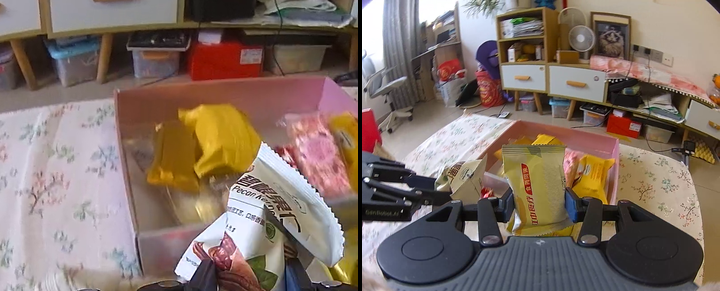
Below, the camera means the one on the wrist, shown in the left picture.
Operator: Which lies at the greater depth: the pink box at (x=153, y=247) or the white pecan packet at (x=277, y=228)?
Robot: The pink box is more distant.
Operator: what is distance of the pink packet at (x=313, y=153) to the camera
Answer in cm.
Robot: The depth is 28.9 centimeters.
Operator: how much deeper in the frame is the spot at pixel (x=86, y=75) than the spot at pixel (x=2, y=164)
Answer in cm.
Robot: Something like 79.4 centimeters.
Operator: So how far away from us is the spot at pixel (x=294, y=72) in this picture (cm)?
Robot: Roughly 123.1 centimeters from the viewpoint.
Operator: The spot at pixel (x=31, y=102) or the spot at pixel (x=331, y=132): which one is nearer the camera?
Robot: That would be the spot at pixel (x=331, y=132).
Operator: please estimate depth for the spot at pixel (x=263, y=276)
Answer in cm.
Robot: The depth is 12.5 centimeters.
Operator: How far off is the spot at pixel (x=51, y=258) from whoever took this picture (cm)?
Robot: I'd say 27.8 centimeters.
